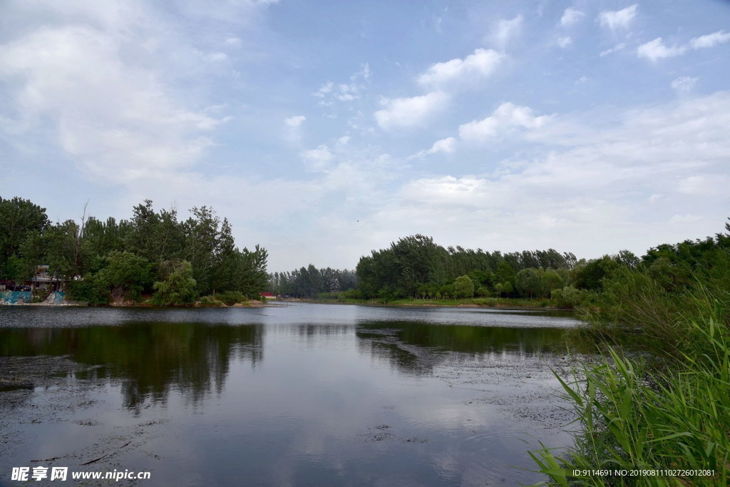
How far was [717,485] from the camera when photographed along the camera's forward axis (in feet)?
13.9

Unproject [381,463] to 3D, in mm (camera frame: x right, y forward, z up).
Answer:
(320, 8945, -4386)

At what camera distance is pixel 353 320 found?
55.8 meters

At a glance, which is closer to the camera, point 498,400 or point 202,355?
point 498,400

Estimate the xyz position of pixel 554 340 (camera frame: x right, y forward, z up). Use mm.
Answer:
(13389, 31562, -6833)

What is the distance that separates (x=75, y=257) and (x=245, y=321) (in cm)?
3905

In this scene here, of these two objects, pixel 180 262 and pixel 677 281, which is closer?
pixel 677 281

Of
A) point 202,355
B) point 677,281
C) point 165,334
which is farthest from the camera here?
point 165,334

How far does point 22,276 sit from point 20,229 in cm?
1482

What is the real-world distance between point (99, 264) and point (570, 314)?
253 ft

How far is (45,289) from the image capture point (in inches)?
2815

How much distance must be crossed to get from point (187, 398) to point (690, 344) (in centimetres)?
1262

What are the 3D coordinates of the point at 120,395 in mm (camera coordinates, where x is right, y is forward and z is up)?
(-7202, 13172, -4466)

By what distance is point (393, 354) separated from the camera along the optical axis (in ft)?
79.0

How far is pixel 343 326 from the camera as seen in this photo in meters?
44.1

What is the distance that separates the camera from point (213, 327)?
3747 centimetres

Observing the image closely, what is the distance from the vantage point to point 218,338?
1158 inches

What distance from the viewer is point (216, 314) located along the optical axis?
58719 mm

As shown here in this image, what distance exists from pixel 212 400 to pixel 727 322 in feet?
42.0

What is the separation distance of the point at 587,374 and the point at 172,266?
259 feet

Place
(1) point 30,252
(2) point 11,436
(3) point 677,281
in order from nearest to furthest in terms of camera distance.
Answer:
(2) point 11,436, (3) point 677,281, (1) point 30,252

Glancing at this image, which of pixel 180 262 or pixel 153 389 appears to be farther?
pixel 180 262

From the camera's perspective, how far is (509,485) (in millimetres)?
8031
